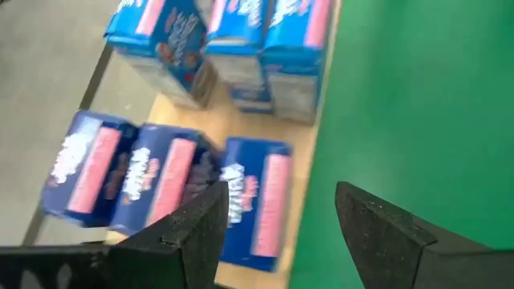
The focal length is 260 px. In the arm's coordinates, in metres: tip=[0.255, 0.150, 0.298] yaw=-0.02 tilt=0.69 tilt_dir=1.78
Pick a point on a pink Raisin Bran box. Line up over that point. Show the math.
Pink Raisin Bran box: at (173, 167)
Where the gripper would land: (289, 201)
Error right in the image ≈ -0.066 m
Error up in the image ≈ 0.020 m
Image right, in the arm's axes = (cos(yaw), sin(yaw)) = (cos(-0.02), sin(-0.02)) = (1.000, -0.020)
Image up, in the arm's axes = (-sin(yaw), cos(yaw)) = (0.020, 1.000)
Move = error right × image right + error up × image up = -0.066 × (1.000, -0.020) + 0.020 × (0.020, 1.000) = (-0.066, 0.021) m
New position = tip + move = (0.255, 0.150) + (-0.066, 0.021) = (0.189, 0.171) m
Distance to move = √((-0.066)² + 0.021²) = 0.069 m
Lined up to begin with (within 0.02 m)? 0.069 ≥ 0.02, so no
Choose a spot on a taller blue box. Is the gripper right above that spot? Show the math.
Taller blue box: at (236, 36)
Where the gripper would land: (289, 201)
Error right in the image ≈ -0.029 m
Error up in the image ≈ 0.104 m
Image right, in the arm's axes = (cos(yaw), sin(yaw)) = (cos(-0.02), sin(-0.02)) = (1.000, -0.020)
Image up, in the arm's axes = (-sin(yaw), cos(yaw)) = (0.020, 1.000)
Move = error right × image right + error up × image up = -0.029 × (1.000, -0.020) + 0.104 × (0.020, 1.000) = (-0.027, 0.105) m
New position = tip + move = (0.255, 0.150) + (-0.027, 0.105) = (0.228, 0.255) m
Distance to move = √((-0.027)² + 0.105²) = 0.108 m
Lined up (within 0.02 m)? 0.108 ≥ 0.02, so no
